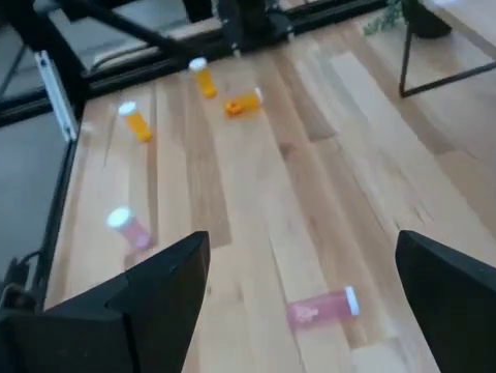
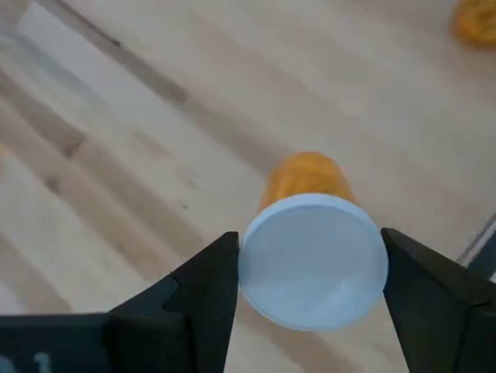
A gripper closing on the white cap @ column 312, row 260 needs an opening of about 42 mm.
